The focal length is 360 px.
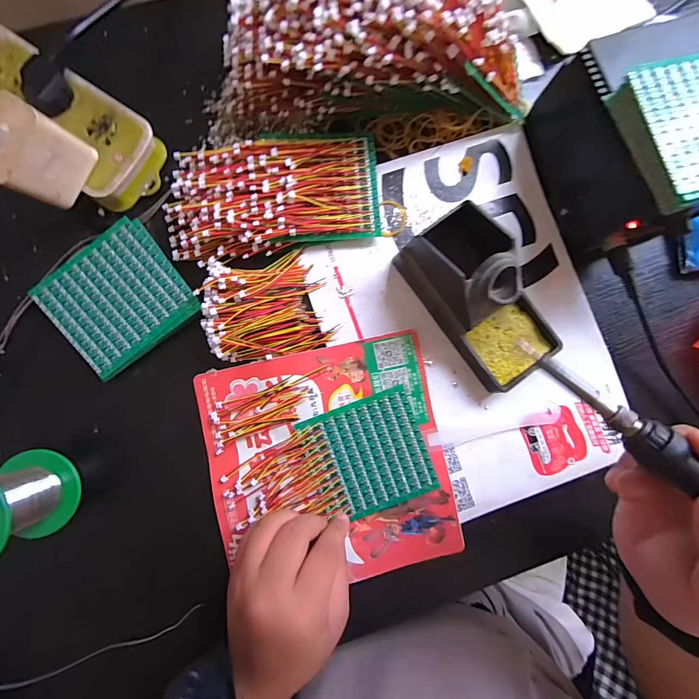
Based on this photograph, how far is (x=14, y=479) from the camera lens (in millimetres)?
273

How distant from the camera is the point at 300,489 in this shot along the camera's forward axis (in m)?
0.308

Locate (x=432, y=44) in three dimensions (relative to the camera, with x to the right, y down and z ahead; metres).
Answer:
(0.060, -0.223, 0.266)

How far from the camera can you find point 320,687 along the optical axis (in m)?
0.276

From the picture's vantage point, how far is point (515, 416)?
0.329 m

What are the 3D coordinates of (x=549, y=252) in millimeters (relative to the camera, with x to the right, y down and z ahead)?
(189, -91, 344)

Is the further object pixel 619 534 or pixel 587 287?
pixel 587 287

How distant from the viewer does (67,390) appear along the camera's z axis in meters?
0.358

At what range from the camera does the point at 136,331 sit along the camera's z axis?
0.297 m

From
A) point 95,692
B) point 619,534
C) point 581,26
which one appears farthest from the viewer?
point 581,26

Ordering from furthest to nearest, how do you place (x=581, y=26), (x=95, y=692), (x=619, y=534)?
(x=581, y=26) → (x=95, y=692) → (x=619, y=534)

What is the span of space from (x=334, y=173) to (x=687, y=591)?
0.353 metres

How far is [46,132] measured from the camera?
9.50 inches

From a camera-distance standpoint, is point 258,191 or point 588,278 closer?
point 258,191

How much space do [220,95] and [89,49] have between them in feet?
0.352

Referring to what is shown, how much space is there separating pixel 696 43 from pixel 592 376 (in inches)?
10.56

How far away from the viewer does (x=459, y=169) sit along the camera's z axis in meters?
0.340

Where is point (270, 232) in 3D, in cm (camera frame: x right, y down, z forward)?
(-6.5, -9.5, 29.9)

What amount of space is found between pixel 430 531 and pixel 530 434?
0.124 m

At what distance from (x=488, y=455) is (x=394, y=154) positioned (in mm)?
288

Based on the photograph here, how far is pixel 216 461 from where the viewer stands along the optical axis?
0.308 m

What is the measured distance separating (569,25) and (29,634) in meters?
0.709
